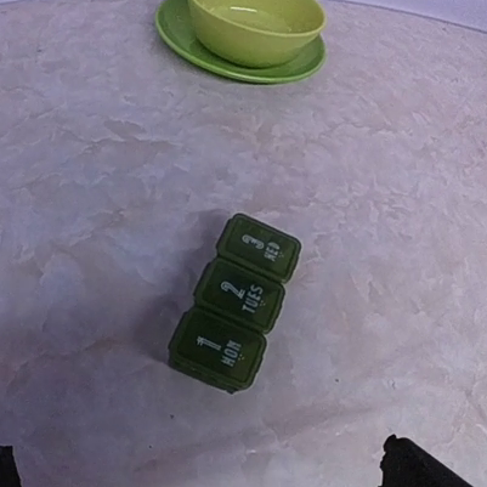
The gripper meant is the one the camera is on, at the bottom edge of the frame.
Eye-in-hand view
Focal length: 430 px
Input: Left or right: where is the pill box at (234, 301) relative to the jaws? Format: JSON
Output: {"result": "right"}
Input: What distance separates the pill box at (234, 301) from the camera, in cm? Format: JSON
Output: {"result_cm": 20.2}
